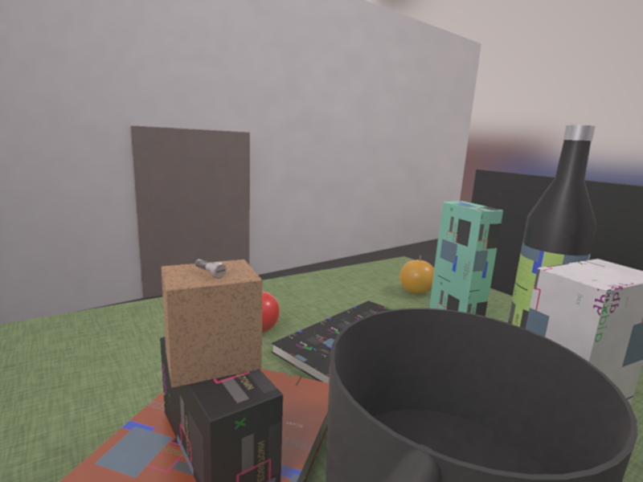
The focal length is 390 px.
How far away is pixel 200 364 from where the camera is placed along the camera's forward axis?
0.897ft

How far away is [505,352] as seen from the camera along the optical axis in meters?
0.36

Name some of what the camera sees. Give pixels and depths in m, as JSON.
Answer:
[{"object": "bolt", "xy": [214, 268], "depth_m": 0.269}, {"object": "box", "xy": [465, 257], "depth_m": 0.564}]

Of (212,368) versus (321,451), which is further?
(321,451)

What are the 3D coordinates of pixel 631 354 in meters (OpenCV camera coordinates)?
(0.304, 0.112, 0.383)

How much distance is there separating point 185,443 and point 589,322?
356mm

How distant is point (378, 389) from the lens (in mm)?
387

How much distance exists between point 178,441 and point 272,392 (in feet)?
0.38

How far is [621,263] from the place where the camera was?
80.4 cm

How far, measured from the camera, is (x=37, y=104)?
2.30 m

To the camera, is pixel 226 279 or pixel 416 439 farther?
pixel 416 439

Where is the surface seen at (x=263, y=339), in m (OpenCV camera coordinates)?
(-0.080, 0.136, 0.537)

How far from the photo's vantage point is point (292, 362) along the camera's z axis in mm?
481

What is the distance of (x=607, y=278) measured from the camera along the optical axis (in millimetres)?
366

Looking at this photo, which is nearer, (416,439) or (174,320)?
(174,320)

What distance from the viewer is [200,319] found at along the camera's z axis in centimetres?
26.5

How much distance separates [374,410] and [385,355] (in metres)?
0.06

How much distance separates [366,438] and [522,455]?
0.693ft
